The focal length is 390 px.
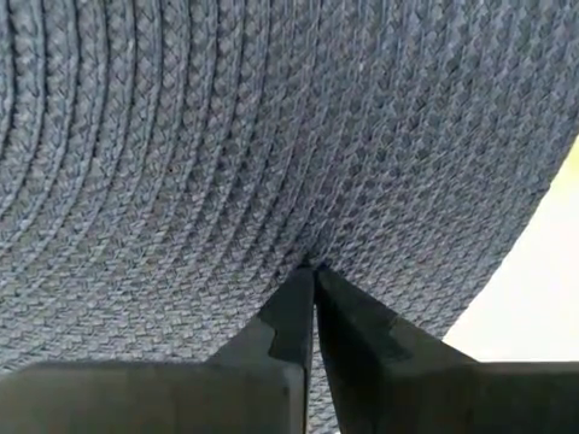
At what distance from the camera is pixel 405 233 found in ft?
0.36

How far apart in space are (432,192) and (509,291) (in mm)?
56

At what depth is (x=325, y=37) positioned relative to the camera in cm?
8.9

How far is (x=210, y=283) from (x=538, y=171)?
99 millimetres

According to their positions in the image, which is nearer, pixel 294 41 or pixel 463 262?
pixel 294 41

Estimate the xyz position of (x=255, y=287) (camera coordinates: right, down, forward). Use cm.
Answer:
(-1.0, 2.0, 11.0)

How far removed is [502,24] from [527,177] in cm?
4.3

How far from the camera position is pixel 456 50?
97 millimetres

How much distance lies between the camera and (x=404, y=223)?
0.358 ft

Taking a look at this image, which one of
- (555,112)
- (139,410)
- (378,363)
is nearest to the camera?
(139,410)

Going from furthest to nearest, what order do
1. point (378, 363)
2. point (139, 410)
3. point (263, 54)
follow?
1. point (263, 54)
2. point (378, 363)
3. point (139, 410)

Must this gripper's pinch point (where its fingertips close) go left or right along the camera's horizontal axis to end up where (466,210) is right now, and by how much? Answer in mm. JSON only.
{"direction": "right", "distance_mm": 43}

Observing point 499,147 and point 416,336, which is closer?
point 416,336

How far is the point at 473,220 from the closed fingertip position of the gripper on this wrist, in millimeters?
50

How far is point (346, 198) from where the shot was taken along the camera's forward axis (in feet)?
0.34

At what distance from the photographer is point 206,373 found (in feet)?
0.11

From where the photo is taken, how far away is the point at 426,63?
0.10 m

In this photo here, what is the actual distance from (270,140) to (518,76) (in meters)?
0.07

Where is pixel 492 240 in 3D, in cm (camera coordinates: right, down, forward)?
(6.2, 0.7, 12.0)

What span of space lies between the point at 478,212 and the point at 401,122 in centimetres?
3.8

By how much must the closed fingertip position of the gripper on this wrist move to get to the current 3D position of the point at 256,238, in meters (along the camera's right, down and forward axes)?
(-0.017, -0.014, -0.006)

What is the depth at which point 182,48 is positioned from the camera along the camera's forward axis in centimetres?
8.0

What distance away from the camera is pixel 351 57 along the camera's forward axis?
0.304 ft

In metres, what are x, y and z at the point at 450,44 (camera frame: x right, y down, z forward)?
(0.040, -0.043, 0.097)

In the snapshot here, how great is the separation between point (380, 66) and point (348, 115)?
0.01 meters

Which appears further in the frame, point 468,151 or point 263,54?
point 468,151
